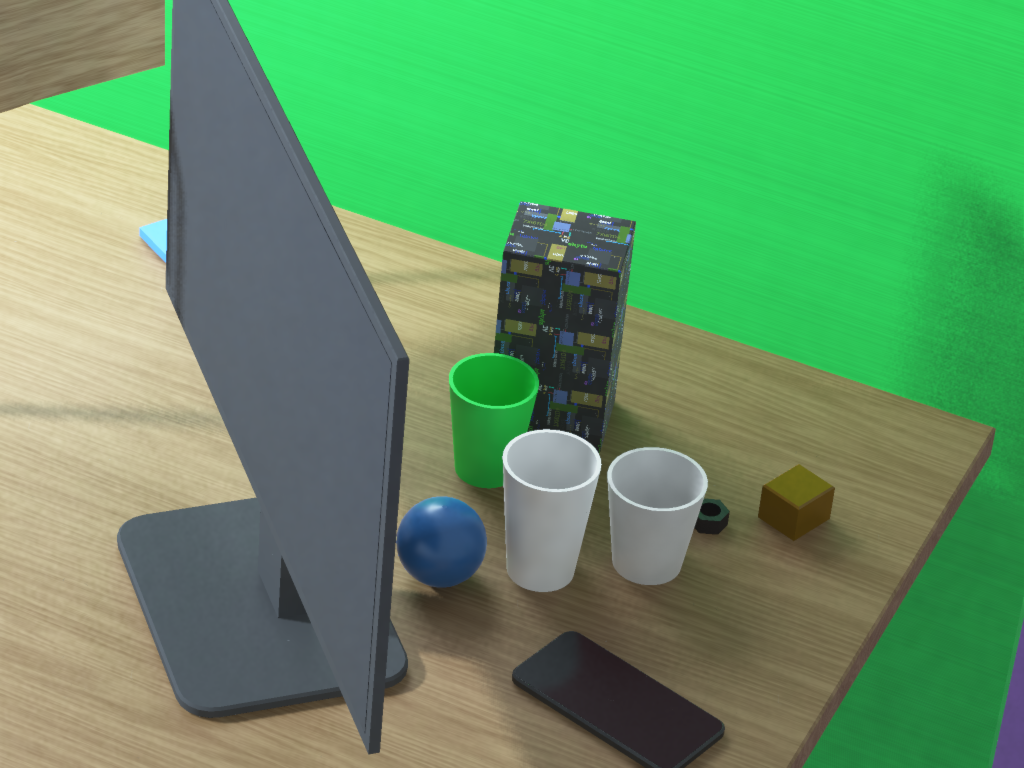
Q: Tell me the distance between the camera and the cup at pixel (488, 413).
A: Estimated at 9.2 feet.
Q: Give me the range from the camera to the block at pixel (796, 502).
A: It's about 9.2 feet away.
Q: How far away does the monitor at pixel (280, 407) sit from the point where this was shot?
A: The depth is 8.4 feet.
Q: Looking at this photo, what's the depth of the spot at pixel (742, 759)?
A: Maybe 8.6 feet.
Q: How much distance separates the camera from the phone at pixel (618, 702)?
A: 8.7 feet.
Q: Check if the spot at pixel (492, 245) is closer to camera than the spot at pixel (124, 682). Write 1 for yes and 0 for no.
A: 0
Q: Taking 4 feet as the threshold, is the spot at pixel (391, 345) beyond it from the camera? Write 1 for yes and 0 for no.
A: 1
